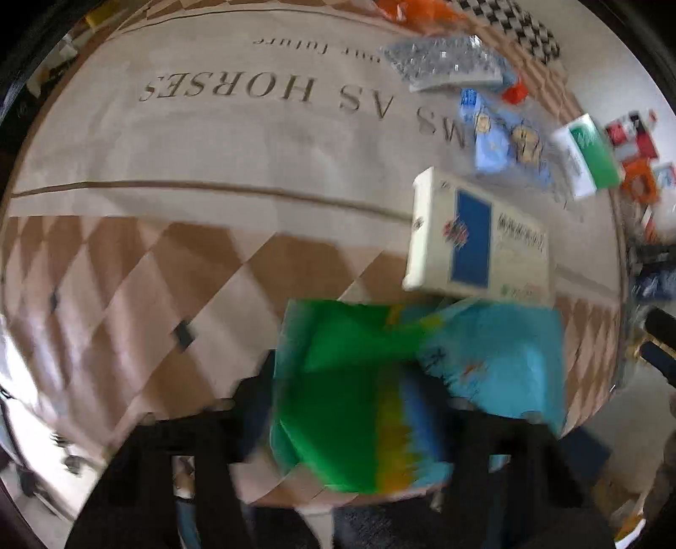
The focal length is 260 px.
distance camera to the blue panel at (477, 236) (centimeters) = 13
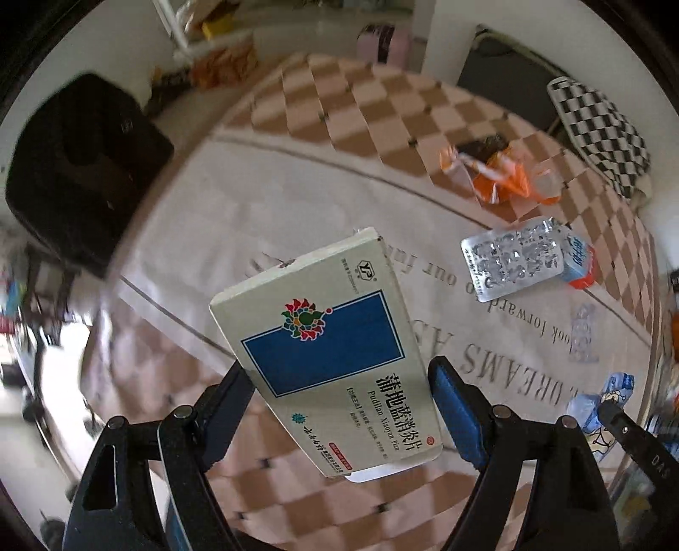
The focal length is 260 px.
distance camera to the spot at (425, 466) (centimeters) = 19
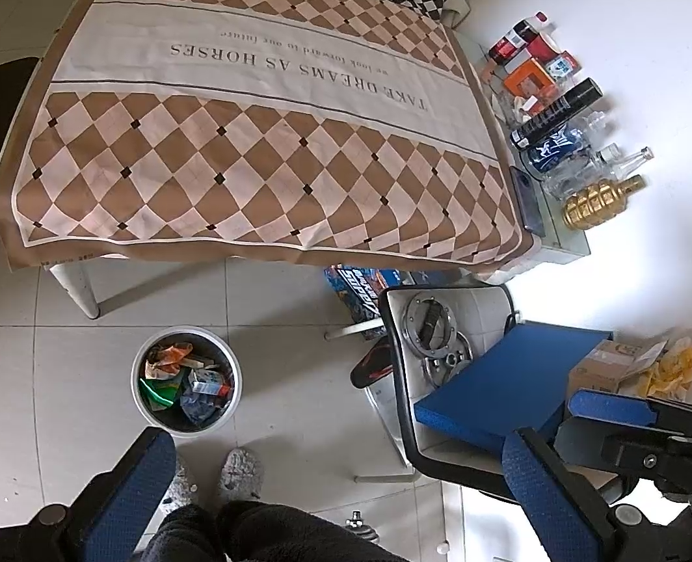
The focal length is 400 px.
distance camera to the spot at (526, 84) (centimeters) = 91
